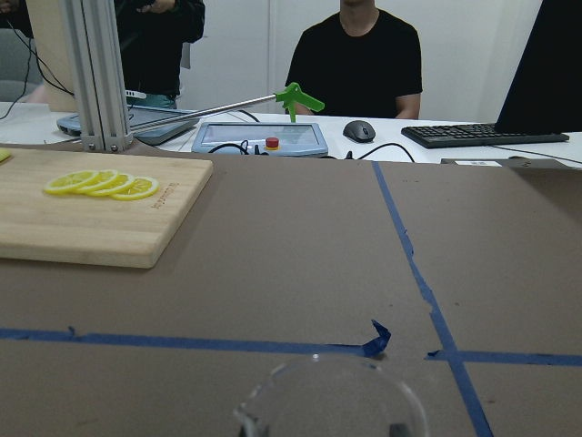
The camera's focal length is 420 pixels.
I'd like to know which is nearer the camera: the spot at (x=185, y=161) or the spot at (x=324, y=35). spot at (x=185, y=161)
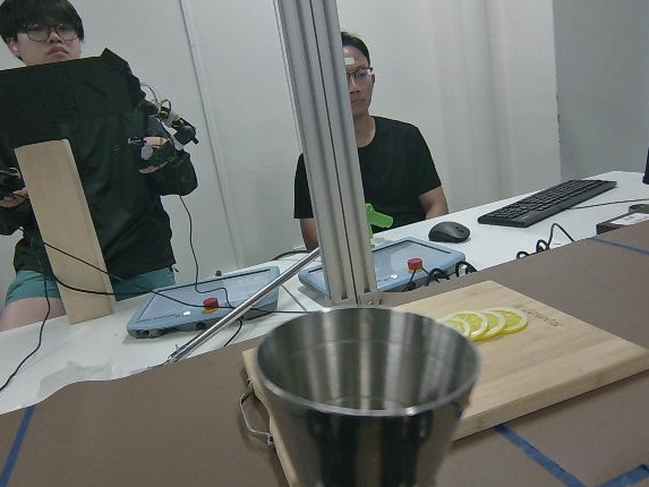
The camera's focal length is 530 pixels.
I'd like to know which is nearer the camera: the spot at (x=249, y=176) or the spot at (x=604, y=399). spot at (x=604, y=399)
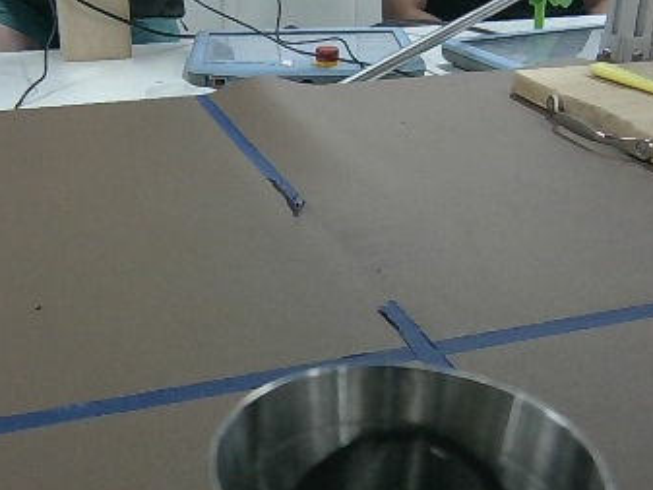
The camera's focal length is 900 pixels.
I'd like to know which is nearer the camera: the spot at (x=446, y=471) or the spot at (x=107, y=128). spot at (x=446, y=471)
